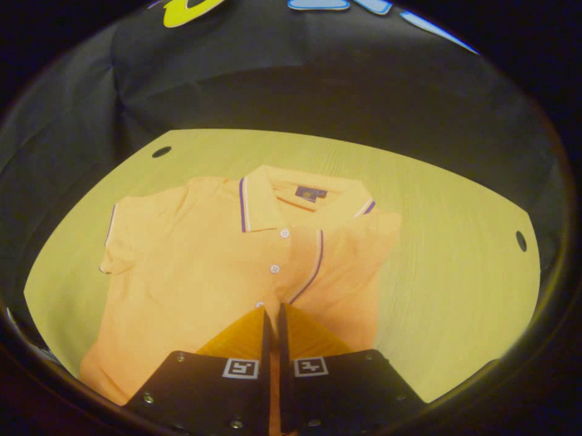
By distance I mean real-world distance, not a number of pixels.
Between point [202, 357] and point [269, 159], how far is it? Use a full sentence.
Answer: Measured in 3D, the distance from point [269, 159] to point [202, 357] is 0.328 meters.
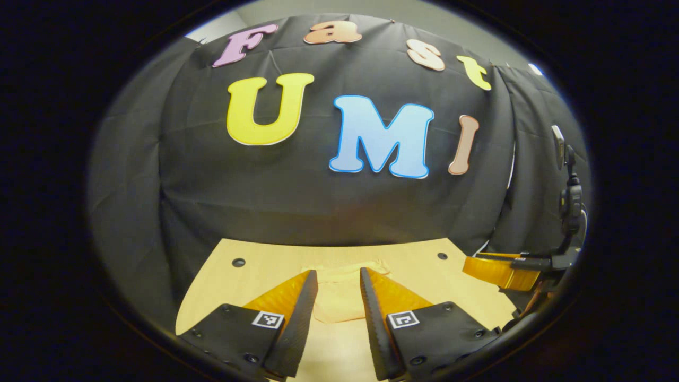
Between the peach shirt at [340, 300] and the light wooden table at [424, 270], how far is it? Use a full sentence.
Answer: Measured in 3D, the distance from the light wooden table at [424, 270] to the peach shirt at [340, 300] is 0.425 meters.
